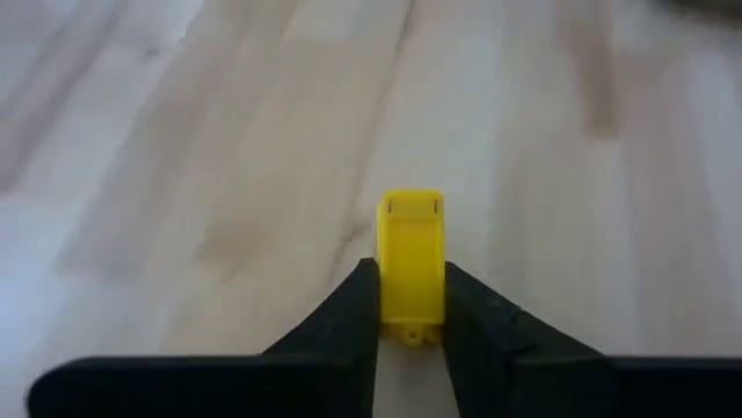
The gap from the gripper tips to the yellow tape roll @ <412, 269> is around 0.014 m.
